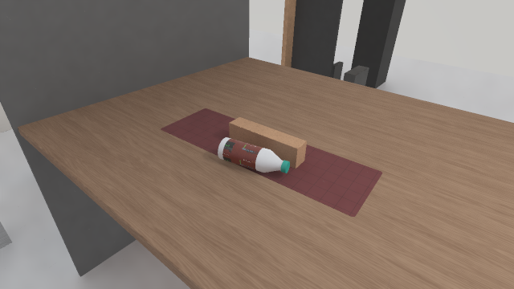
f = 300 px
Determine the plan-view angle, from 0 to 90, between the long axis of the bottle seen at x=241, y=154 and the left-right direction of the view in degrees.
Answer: 27
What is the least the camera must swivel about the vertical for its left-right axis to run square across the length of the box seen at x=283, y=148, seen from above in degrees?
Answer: 54
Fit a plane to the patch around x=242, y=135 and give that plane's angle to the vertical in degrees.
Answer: 0
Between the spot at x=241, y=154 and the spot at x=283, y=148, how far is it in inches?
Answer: 4
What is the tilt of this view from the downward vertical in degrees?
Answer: 59
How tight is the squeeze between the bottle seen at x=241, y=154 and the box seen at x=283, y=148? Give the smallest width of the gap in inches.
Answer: 1
